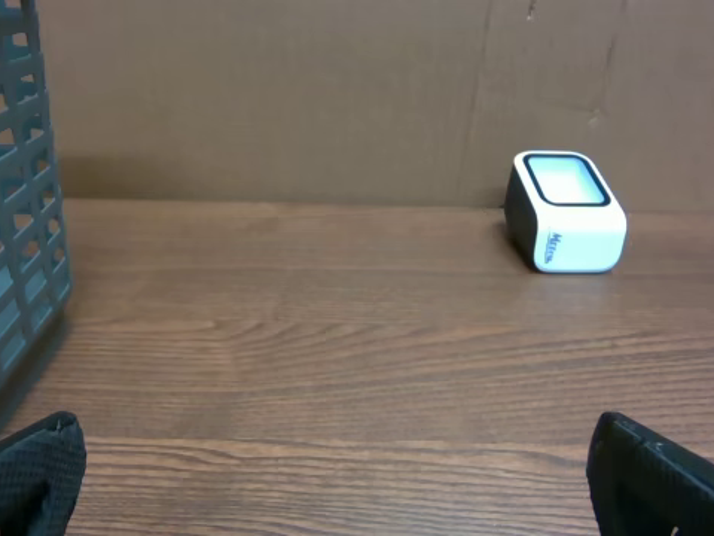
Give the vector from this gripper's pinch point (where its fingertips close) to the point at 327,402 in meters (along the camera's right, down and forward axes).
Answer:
(-0.014, 0.058, 0.233)

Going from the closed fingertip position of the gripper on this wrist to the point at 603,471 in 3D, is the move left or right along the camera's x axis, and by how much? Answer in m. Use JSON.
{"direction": "right", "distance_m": 0.049}

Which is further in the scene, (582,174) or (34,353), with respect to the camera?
(582,174)

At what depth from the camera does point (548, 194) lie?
489mm

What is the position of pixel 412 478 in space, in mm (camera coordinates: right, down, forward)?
(32, 123, 282)

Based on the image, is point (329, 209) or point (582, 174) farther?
point (329, 209)

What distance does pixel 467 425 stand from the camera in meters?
0.32

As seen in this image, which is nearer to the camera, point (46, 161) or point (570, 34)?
point (46, 161)

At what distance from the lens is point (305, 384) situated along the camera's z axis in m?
0.34

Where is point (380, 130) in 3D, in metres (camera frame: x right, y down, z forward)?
(0.026, -0.164, 0.581)

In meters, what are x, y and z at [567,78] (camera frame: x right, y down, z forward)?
(0.239, -0.216, 0.563)

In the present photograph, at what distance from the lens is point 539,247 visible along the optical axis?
477 millimetres

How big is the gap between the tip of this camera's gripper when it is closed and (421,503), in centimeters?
20.3

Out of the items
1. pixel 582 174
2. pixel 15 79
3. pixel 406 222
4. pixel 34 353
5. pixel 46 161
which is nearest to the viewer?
pixel 15 79

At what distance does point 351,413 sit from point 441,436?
0.194ft

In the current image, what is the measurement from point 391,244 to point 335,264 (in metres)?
0.08

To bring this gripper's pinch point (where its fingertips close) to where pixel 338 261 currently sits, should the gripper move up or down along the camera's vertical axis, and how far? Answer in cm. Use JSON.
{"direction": "up", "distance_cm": 4.1}

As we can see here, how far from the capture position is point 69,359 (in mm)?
346

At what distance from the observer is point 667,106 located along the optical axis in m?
0.58

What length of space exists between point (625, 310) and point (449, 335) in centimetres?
17.1

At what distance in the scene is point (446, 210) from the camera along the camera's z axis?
24.28 inches

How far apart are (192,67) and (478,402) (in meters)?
0.46

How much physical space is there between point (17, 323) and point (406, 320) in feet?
0.93

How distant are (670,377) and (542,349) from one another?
0.09 metres

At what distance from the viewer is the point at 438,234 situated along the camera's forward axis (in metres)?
0.56

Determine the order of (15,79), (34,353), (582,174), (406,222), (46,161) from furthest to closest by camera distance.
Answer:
(406,222) → (582,174) → (34,353) → (46,161) → (15,79)

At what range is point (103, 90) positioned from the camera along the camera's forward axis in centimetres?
54.2
